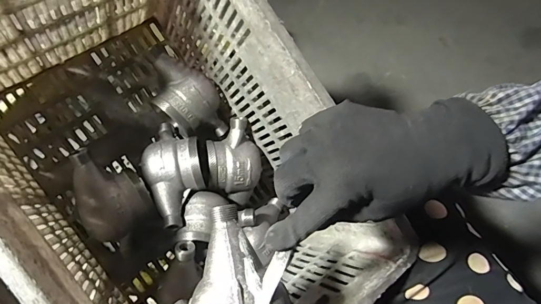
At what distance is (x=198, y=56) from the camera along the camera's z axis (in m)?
0.57

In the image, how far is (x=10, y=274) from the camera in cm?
27.9

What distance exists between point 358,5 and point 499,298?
962 mm

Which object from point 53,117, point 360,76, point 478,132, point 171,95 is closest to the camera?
point 478,132

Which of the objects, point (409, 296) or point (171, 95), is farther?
point (171, 95)

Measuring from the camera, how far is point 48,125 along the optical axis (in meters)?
0.73

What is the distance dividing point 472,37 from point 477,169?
1.04 m

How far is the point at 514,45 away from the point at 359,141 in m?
1.14

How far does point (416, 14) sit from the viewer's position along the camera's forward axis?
1.12 meters

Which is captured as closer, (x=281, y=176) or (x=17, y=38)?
(x=281, y=176)

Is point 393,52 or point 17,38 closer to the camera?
point 17,38

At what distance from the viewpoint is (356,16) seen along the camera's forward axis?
1.13 metres

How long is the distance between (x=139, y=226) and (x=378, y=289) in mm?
328

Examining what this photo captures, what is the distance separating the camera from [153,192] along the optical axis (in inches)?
19.96

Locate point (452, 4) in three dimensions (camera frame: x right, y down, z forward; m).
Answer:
(0.546, -0.441, 1.118)

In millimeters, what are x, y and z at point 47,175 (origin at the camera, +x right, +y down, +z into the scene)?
(-312, 33, 521)

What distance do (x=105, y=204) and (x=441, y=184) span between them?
1.276 feet

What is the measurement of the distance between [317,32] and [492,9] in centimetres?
52.9

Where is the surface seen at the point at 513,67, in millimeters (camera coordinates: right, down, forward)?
(715, -250, 1096)

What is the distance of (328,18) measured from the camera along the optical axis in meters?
1.14

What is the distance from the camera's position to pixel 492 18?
1112 millimetres

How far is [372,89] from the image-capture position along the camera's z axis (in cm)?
102.7

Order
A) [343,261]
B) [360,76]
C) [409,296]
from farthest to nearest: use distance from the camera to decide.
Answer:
[360,76] > [343,261] > [409,296]
